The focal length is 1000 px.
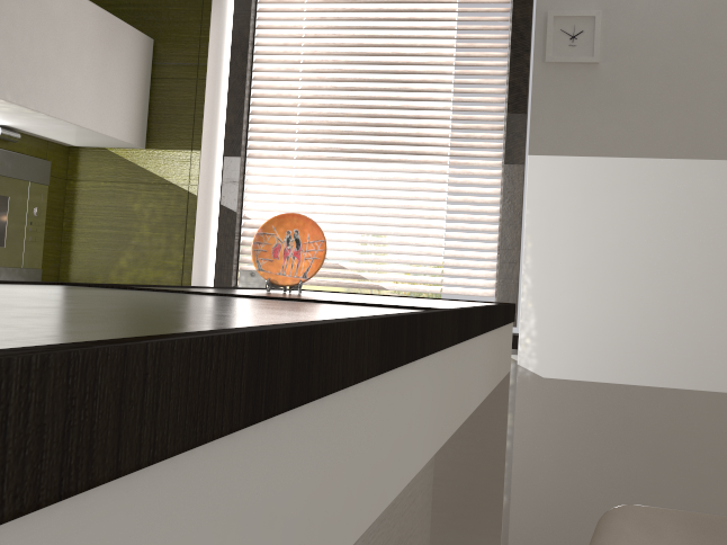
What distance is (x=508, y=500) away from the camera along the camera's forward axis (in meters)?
3.55

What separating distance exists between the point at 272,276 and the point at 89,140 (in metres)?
1.63

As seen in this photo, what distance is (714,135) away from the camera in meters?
3.32

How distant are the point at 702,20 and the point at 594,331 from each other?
1.11m

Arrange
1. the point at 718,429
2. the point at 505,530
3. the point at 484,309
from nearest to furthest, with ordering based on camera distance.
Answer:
the point at 484,309
the point at 718,429
the point at 505,530

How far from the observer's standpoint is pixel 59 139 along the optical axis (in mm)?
3712

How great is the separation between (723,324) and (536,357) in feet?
2.02

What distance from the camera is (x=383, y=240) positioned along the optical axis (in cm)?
386

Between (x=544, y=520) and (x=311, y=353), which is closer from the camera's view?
(x=311, y=353)

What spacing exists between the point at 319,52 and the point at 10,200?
1.31m

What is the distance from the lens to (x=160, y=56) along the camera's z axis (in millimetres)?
3860

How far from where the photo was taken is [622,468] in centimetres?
336

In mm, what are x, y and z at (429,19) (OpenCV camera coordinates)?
(256, -982, 3835)

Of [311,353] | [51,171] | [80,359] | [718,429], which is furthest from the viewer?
[51,171]

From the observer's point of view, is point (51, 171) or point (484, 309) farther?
point (51, 171)

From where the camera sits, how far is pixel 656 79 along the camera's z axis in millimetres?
3364

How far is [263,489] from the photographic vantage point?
61cm

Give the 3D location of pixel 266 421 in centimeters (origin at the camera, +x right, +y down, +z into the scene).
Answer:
(-6, 9, 60)

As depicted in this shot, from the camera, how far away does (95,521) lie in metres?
0.39

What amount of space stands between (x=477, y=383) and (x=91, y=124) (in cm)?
201

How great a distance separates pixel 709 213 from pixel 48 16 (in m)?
2.24

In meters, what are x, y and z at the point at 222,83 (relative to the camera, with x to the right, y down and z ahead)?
(-0.57, -0.76, 3.99)

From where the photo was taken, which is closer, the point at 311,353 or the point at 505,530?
the point at 311,353
